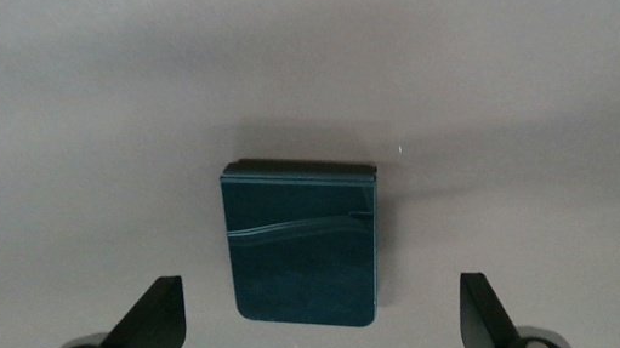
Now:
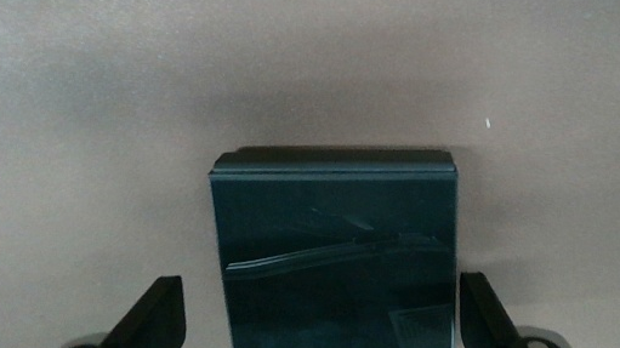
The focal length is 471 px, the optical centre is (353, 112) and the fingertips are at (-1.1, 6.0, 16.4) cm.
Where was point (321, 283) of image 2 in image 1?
[292, 248]
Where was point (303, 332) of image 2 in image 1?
[281, 279]
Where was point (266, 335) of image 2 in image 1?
[256, 280]
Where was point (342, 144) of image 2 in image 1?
[307, 159]
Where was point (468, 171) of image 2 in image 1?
[389, 178]
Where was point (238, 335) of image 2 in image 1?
[238, 280]
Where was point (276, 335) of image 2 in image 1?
[262, 280]
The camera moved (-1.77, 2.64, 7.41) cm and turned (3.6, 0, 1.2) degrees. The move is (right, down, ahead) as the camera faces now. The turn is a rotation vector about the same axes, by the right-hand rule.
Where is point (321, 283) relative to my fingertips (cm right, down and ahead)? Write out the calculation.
In image 1: (292, 248)
Lens distortion: small
Without the rotation = (292, 248) rotated by (-3.6, 0, -1.2) degrees = (294, 282)
Parallax in x = 294 - 321 = -27 px
Pixels from centre = 294 - 353 = -59 px
Depth = (focal length · move right - pixels from centre · move ahead) / parallax = (471 · (-1.77) - (-59) · 7.41) / (-27) = (-833.67 - (-437.19)) / (-27) = -396.48 / (-27) = 14.7 cm
Right of the camera = (x - centre x) · depth / focal length = (321 - 353) · 14.7 / 471 = -1.0 cm
Down from the camera = (y - centre y) · depth / focal length = (283 - 112) · 14.7 / 471 = 5.3 cm
From the fingertips = (right, down, depth) - fingertips = (-1.0, 5.3, 14.7) - (-1.1, 6.0, 16.4) = (0.1, -0.7, -1.7) cm
Is that point where the fingertips would close? yes
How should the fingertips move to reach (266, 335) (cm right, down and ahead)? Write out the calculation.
In image 1: (256, 280)
Lens distortion: small
Without the rotation = (256, 280) rotated by (-3.6, 0, -1.2) degrees = (258, 316)
Parallax in y = 316 - 335 = -19 px
Pixels from centre = 316 - 112 = 204 px
Depth = (focal length · move down - pixels from centre · move ahead) / parallax = (471 · 2.64 - 204 · 7.41) / (-19) = (1243.44 - 1511.64) / (-19) = -268.2 / (-19) = 14.1 cm
Right of the camera = (x - centre x) · depth / focal length = (266 - 353) · 14.1 / 471 = -2.6 cm
Down from the camera = (y - centre y) · depth / focal length = (335 - 112) · 14.1 / 471 = 6.7 cm
From the fingertips = (right, down, depth) - fingertips = (-2.6, 6.7, 14.1) - (-1.1, 6.0, 16.4) = (-1.5, 0.7, -2.3) cm
Is that point where the fingertips would close? yes
